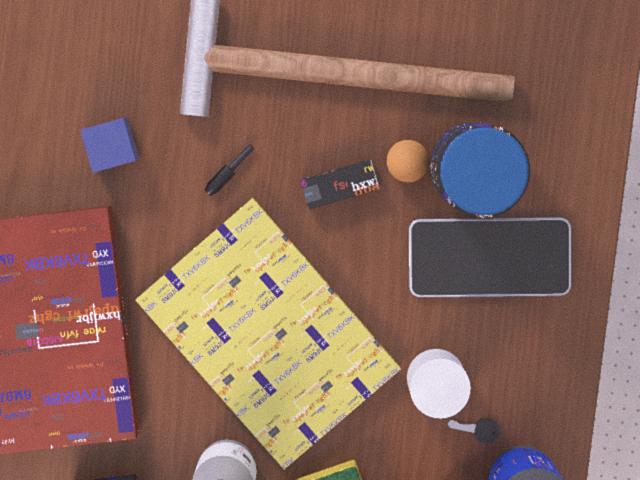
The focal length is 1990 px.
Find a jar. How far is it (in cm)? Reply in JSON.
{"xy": [480, 169], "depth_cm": 174.7}
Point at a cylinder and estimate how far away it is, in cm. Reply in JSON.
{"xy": [438, 383], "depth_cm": 182.6}
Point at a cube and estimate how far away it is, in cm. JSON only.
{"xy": [109, 144], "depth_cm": 184.1}
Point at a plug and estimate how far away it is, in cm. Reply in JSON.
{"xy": [226, 173], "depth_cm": 187.0}
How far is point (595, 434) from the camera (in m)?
2.61
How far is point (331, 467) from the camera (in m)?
1.90
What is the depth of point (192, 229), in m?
1.89
